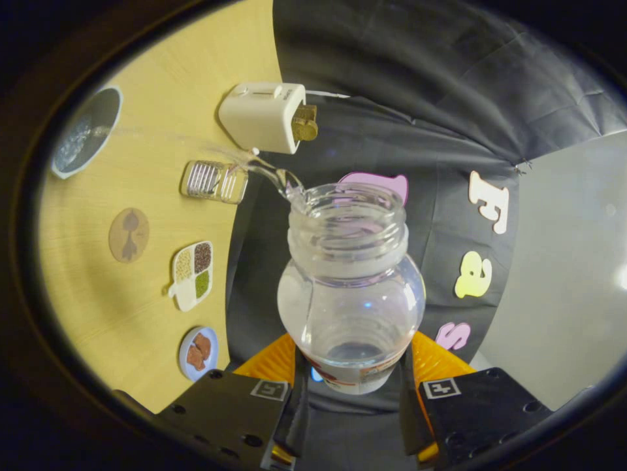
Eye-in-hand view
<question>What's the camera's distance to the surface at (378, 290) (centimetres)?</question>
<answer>7.3</answer>
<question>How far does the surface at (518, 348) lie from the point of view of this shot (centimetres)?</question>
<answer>79.4</answer>
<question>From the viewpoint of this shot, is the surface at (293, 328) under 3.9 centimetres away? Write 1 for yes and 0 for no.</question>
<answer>0</answer>
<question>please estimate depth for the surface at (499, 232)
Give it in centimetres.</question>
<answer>78.9</answer>
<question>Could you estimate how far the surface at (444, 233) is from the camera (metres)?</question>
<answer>0.771</answer>
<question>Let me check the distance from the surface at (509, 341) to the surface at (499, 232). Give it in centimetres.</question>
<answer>97.1</answer>
